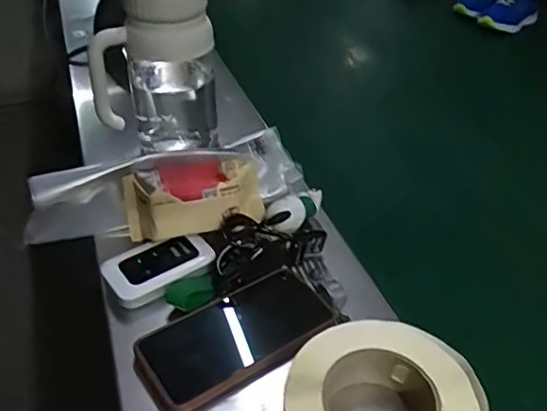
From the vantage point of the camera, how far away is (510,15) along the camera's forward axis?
43.36 inches

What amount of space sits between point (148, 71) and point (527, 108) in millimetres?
846

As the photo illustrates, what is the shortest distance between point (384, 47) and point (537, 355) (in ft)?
2.579

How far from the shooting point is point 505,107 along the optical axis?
49.03 inches

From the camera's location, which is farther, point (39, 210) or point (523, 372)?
point (523, 372)

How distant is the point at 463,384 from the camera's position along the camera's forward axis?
0.381m

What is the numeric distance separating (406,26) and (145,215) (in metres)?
1.075

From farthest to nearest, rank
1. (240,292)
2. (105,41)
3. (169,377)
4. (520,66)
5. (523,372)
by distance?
(520,66) → (523,372) → (105,41) → (240,292) → (169,377)

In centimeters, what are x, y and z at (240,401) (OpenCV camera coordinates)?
(-2.5, 15.0, 43.2)

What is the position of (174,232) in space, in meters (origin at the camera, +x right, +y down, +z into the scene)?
(-0.093, 0.025, 0.530)

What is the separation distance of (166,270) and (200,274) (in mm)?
31

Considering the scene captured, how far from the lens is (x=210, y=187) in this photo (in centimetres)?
52.8

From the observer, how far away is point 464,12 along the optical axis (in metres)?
1.144

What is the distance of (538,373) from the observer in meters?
1.073

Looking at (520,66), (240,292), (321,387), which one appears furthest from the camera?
(520,66)

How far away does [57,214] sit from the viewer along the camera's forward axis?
536 mm

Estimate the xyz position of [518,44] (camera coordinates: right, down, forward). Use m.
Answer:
(0.520, -0.342, 1.194)

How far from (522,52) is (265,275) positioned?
0.953 meters

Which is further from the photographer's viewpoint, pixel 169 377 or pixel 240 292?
pixel 240 292

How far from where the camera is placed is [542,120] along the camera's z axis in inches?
45.53

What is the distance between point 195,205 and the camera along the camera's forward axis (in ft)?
1.725

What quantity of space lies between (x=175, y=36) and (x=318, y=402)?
41.4 cm

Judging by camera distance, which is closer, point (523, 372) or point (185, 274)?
point (185, 274)
